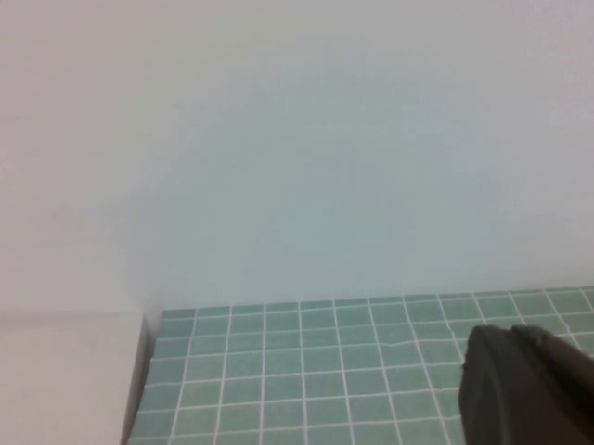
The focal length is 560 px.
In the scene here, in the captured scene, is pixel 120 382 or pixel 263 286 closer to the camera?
pixel 120 382

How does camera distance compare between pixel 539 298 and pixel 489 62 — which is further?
pixel 539 298

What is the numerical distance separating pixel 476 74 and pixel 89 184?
461 millimetres

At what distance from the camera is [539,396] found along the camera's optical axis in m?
0.085

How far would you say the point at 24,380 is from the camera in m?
0.700

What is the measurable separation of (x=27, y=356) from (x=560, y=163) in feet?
2.325

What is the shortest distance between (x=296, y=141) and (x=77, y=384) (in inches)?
15.44

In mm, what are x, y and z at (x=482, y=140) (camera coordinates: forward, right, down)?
(656, 212, -102)

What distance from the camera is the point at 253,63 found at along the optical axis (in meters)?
0.599

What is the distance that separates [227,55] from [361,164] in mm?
199

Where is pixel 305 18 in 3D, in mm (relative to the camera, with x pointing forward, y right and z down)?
(572, 7, -213)

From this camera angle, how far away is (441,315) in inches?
29.99

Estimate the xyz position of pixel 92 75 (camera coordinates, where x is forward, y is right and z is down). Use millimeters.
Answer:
(604, -219, -163)

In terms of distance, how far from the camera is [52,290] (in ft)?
2.538

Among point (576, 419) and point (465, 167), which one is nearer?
point (576, 419)

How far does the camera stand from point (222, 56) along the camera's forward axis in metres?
0.593

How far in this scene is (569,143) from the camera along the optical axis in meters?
0.661

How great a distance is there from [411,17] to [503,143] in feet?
0.620

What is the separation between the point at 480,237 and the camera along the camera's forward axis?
736 millimetres

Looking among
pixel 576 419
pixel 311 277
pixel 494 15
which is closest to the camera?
pixel 576 419

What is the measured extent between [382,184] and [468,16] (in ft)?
0.686

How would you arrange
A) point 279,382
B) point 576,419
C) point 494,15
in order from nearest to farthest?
1. point 576,419
2. point 494,15
3. point 279,382

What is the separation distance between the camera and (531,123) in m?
0.645
